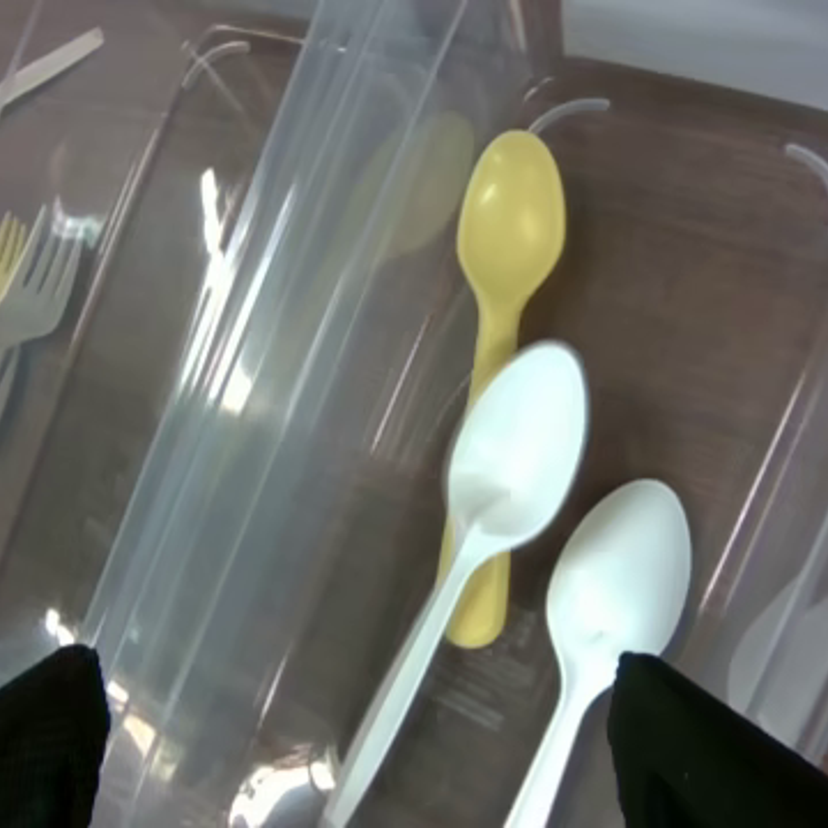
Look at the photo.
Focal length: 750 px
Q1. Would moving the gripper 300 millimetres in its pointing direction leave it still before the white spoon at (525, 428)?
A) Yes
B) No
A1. B) No

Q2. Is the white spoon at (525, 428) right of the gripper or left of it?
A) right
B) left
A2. A) right

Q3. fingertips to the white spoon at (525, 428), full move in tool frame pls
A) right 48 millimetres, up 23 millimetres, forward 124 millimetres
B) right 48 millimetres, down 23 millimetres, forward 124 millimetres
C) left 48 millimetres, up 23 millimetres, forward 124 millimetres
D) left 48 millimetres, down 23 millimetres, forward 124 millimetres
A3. B) right 48 millimetres, down 23 millimetres, forward 124 millimetres

